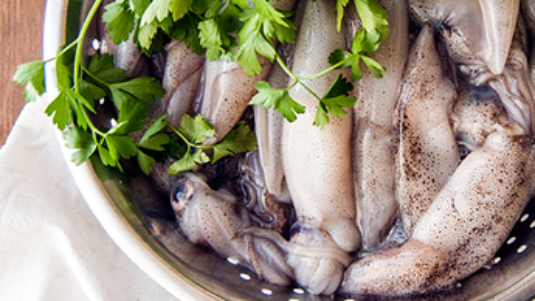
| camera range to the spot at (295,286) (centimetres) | 46 |
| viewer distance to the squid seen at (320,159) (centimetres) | 44 |
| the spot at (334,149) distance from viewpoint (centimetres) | 44 |
